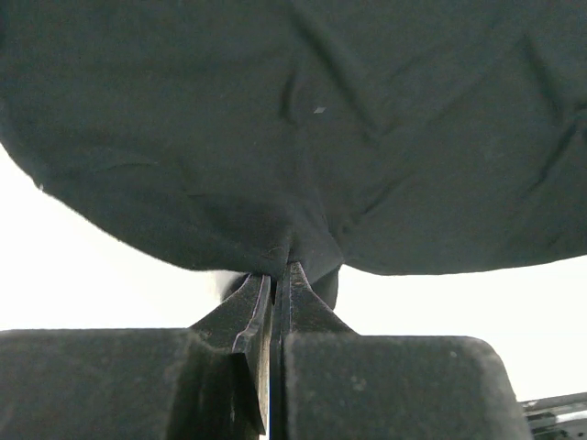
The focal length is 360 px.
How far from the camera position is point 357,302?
1.070ft

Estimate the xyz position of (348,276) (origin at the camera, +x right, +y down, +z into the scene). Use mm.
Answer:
(46, 46, 320)

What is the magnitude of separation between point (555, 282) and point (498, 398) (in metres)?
0.525

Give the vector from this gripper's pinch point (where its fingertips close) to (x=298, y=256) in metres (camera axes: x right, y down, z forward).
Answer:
(0.008, 0.004, 0.105)

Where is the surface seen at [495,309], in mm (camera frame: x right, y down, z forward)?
(228, 97, 407)

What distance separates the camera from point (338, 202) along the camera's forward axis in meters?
0.307

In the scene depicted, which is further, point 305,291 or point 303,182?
point 303,182

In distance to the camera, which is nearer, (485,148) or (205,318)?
(205,318)

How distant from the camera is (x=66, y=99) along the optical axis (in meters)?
0.223

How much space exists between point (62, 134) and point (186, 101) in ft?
0.268

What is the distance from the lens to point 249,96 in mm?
272

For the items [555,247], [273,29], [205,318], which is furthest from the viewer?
[555,247]

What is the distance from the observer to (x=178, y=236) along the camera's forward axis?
0.238 meters

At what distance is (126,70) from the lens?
238mm

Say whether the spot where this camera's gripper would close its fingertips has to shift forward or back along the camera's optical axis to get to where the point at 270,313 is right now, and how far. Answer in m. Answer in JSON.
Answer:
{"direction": "back", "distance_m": 0.055}

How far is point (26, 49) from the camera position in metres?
0.214

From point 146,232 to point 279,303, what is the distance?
0.542ft

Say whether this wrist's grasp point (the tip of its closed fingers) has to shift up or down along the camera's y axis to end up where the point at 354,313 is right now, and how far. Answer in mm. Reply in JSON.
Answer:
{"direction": "down", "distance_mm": 62}

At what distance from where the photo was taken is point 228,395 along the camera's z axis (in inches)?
2.14

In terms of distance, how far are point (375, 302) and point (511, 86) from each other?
0.278 meters

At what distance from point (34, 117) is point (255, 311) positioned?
0.703 ft

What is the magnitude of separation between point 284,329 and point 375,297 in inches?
10.62

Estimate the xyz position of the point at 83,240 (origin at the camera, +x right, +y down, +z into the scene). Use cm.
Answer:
(-13.9, 1.1, 23.3)

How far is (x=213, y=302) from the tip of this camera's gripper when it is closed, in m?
0.140

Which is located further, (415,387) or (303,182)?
(303,182)

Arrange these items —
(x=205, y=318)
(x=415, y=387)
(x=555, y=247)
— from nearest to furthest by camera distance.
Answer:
1. (x=415, y=387)
2. (x=205, y=318)
3. (x=555, y=247)

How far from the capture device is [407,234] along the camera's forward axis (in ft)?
1.124
